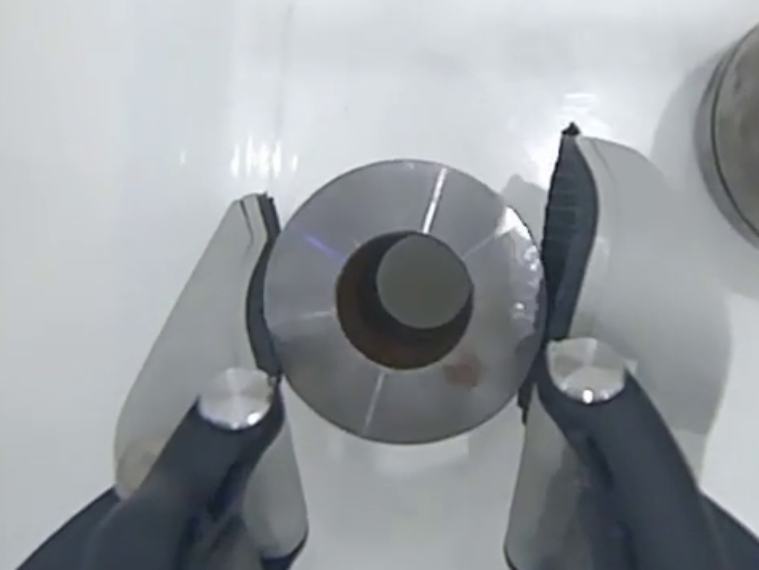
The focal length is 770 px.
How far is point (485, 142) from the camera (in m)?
0.152
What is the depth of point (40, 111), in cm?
15.7
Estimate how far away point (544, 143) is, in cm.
15.1
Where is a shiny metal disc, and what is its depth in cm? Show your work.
Location: (400, 288)
Opposite edges: (402, 159), (402, 442)
Apparent span = 442 - 159 = 283 px
Real span ≈ 3.7 cm
Distance from the camera = focal length * real span / apparent span = 770 * 3.7 / 283 = 10.1 cm
